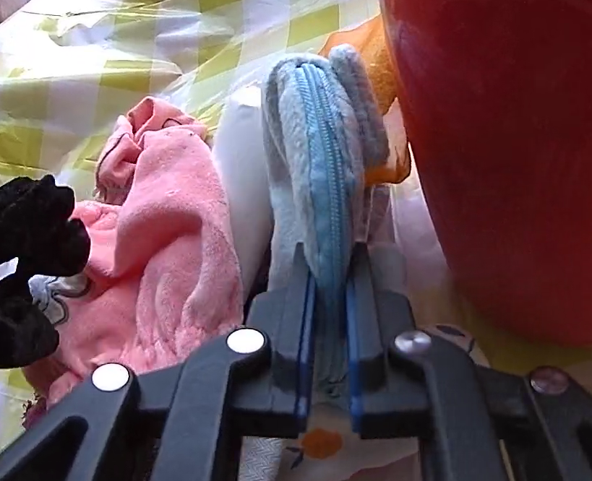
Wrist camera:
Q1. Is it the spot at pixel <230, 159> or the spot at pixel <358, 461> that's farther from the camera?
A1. the spot at pixel <230, 159>

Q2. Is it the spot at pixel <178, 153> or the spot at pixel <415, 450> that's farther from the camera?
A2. the spot at pixel <178, 153>

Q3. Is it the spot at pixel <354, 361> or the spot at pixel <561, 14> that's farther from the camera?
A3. the spot at pixel <354, 361>

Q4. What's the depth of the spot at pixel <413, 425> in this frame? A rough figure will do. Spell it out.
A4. seven centimetres

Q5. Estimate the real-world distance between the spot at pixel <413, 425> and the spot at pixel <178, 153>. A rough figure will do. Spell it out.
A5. seventeen centimetres

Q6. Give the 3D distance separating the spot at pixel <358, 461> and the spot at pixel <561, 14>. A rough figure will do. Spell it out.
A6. seventeen centimetres

